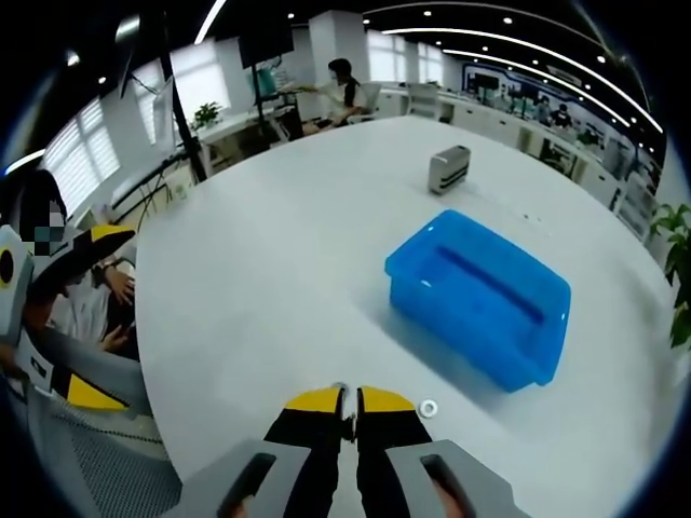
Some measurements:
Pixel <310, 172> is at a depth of 43.6 centimeters.
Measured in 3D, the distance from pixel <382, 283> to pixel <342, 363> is 9.4 centimeters.
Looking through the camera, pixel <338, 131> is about 66.5 centimeters away.
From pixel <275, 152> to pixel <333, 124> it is 161.3 centimeters.
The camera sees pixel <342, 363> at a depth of 18.4 centimeters.
